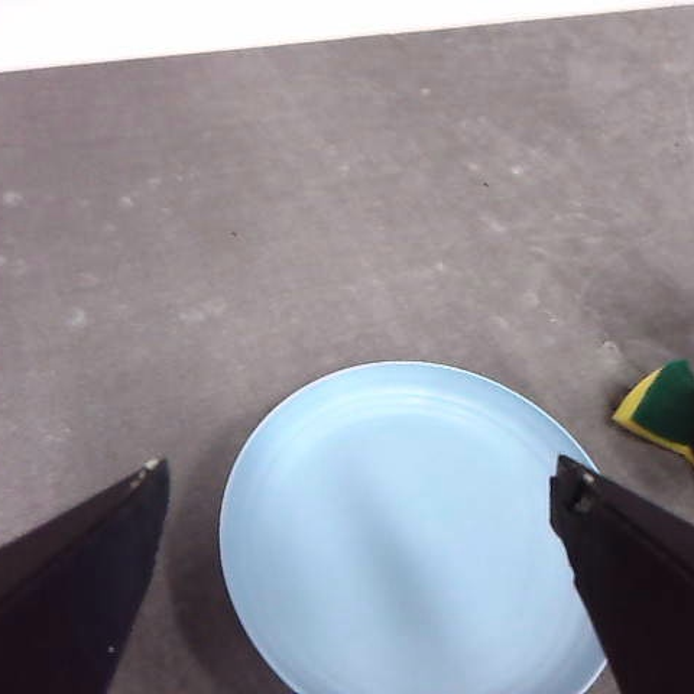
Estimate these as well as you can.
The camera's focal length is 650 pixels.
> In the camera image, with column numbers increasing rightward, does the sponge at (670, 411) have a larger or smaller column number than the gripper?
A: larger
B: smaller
A
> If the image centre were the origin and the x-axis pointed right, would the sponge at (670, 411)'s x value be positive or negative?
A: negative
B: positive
B
